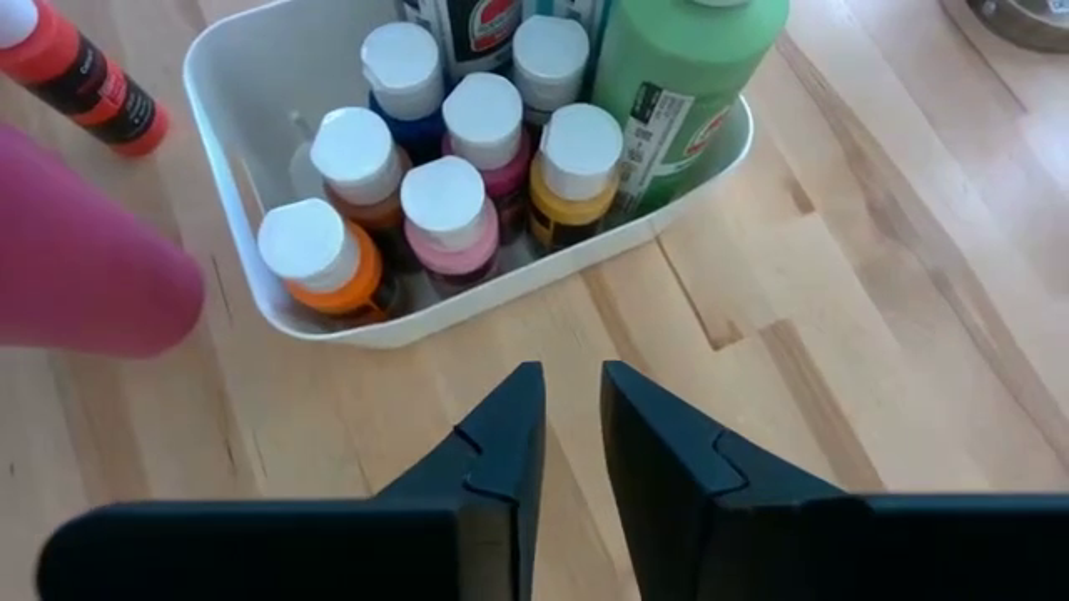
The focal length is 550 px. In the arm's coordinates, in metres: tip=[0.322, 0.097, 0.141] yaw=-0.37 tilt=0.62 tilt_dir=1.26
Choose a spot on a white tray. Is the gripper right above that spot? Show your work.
White tray: at (273, 60)
Going straight down, the gripper lands at: (567, 420)
Gap right in the image: about -0.125 m
Gap up in the image: about 0.147 m
Image right, in the arm's axes = (cos(yaw), sin(yaw)) = (cos(-0.37), sin(-0.37)) = (0.932, -0.362)
Image up, in the arm's axes = (-sin(yaw), cos(yaw)) = (0.362, 0.932)
Move = gap right * image right + gap up * image up = -0.125 * (0.932, -0.362) + 0.147 * (0.362, 0.932) = (-0.063, 0.182) m
Target = tip + move = (0.322, 0.097) + (-0.063, 0.182) = (0.259, 0.279) m
Length of the move = sqrt((-0.063)^2 + 0.182^2) = 0.193 m
Lined up (within 0.02 m)? 0.193 >= 0.02, so no
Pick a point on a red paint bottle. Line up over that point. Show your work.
Red paint bottle: at (54, 60)
Going straight down, the gripper lands at: (567, 420)
Gap right in the image: about -0.211 m
Gap up in the image: about 0.139 m
Image right, in the arm's axes = (cos(yaw), sin(yaw)) = (cos(-0.37), sin(-0.37)) = (0.932, -0.362)
Image up, in the arm's axes = (-sin(yaw), cos(yaw)) = (0.362, 0.932)
Move = gap right * image right + gap up * image up = -0.211 * (0.932, -0.362) + 0.139 * (0.362, 0.932) = (-0.146, 0.206) m
Target = tip + move = (0.322, 0.097) + (-0.146, 0.206) = (0.176, 0.303) m
Length of the move = sqrt((-0.146)^2 + 0.206^2) = 0.252 m
Lined up to begin with (within 0.02 m)? 0.252 >= 0.02, so no
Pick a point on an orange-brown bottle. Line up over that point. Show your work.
Orange-brown bottle: at (318, 249)
Going straight down, the gripper lands at: (567, 420)
Gap right in the image: about -0.079 m
Gap up in the image: about 0.047 m
Image right, in the arm's axes = (cos(yaw), sin(yaw)) = (cos(-0.37), sin(-0.37)) = (0.932, -0.362)
Image up, in the arm's axes = (-sin(yaw), cos(yaw)) = (0.362, 0.932)
Move = gap right * image right + gap up * image up = -0.079 * (0.932, -0.362) + 0.047 * (0.362, 0.932) = (-0.057, 0.072) m
Target = tip + move = (0.322, 0.097) + (-0.057, 0.072) = (0.265, 0.169) m
Length of the move = sqrt((-0.057)^2 + 0.072^2) = 0.092 m
Lined up to begin with (within 0.02 m)? 0.092 >= 0.02, so no
